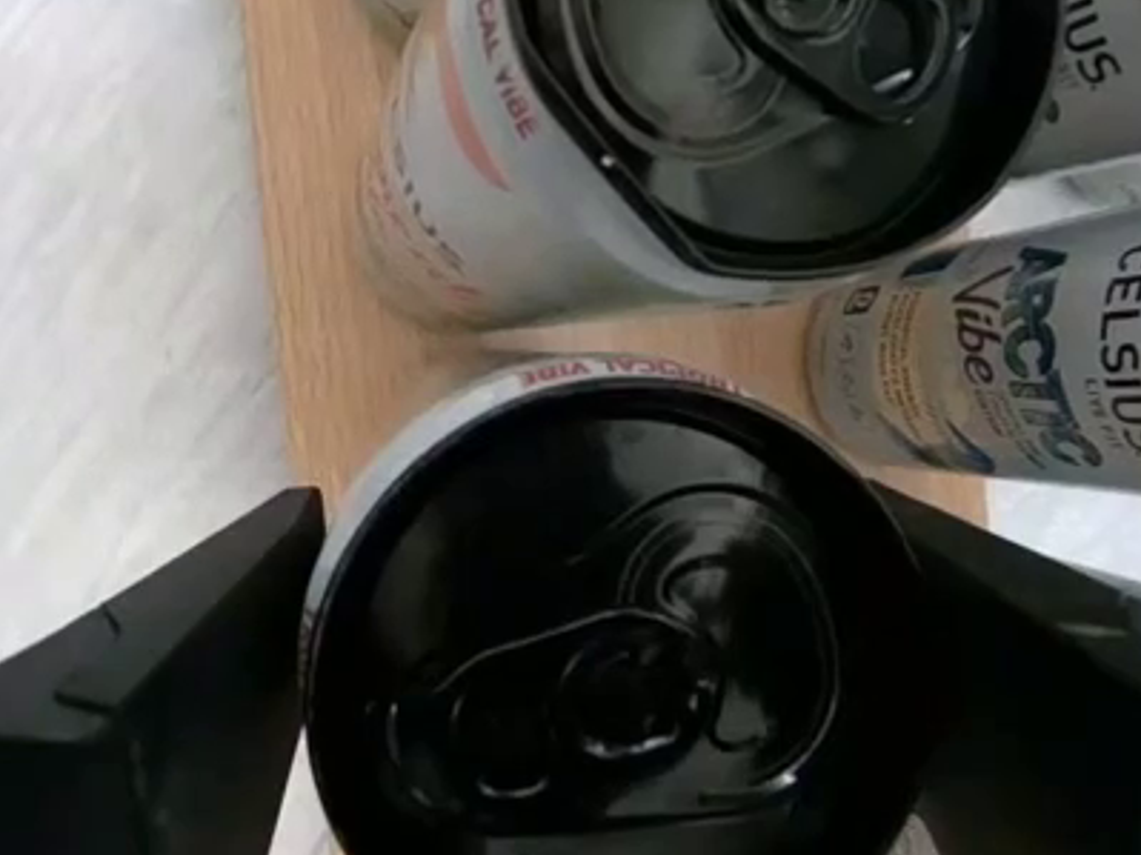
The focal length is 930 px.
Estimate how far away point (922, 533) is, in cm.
9.1
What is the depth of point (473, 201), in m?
0.11
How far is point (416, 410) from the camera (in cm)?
22.9
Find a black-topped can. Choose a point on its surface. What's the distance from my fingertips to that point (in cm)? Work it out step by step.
Where the fingertips would meet: pixel (577, 540), depth ≈ 10.9 cm
Black-topped can: pixel (621, 641), depth ≈ 8.3 cm
Forward = object depth − fingertip depth = 8.3 − 10.9 = -2.6 cm
Right of the fingertips ≈ 0.1 cm
Down from the fingertips ≈ 0.5 cm
Straight-line distance = √(forward² + right² + down²) = √((-2.6)² + 0.1² + 0.5²) = 2.6 cm
